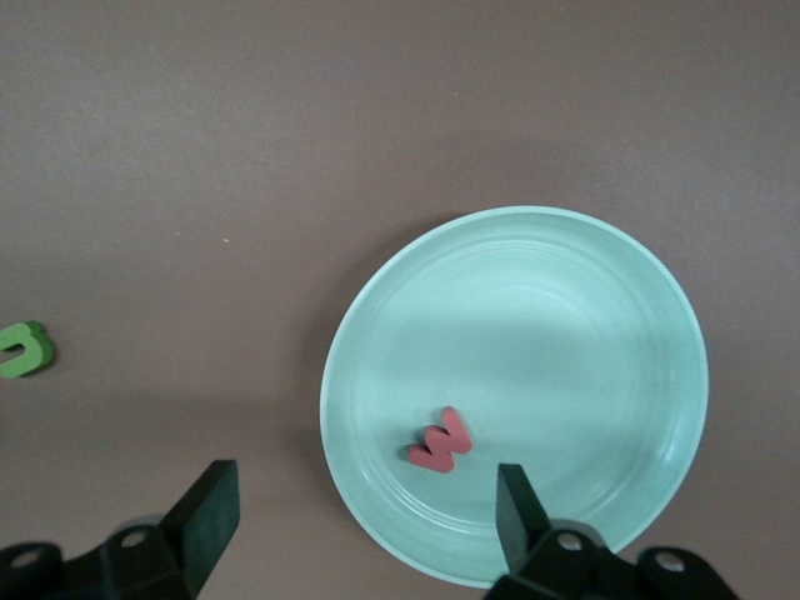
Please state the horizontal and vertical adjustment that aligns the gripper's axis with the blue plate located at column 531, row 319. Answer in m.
The gripper should go 0.080 m right and 0.039 m up.
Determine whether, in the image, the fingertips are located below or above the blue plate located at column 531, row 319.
In the image, the fingertips are below the blue plate located at column 531, row 319.
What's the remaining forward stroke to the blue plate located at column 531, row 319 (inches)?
3.8 in forward.
